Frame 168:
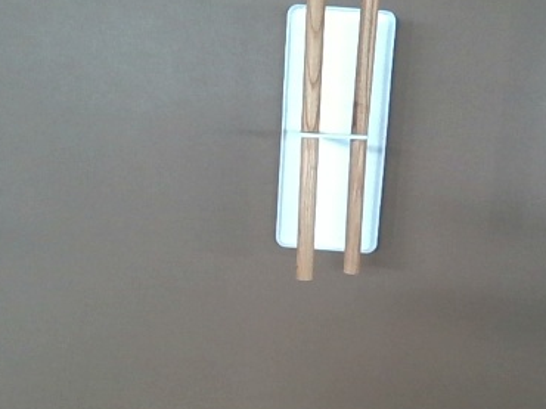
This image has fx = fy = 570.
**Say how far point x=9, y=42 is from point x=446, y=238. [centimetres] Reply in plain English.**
Close to 48.8 cm.

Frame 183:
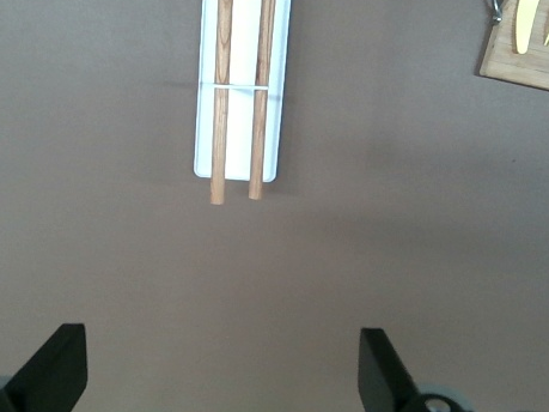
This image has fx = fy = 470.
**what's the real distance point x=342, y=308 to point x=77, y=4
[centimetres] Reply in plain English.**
approx 52.9 cm

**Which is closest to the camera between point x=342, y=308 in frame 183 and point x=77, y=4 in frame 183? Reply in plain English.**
Point x=77, y=4 in frame 183 is closer to the camera.

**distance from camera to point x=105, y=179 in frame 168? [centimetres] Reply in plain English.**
Depth: 63.1 cm.

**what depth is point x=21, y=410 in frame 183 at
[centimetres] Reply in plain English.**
Estimated at 11.6 cm.

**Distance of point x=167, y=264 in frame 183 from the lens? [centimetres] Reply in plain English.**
The camera is 63.7 cm from point x=167, y=264 in frame 183.

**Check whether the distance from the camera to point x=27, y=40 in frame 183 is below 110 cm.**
yes

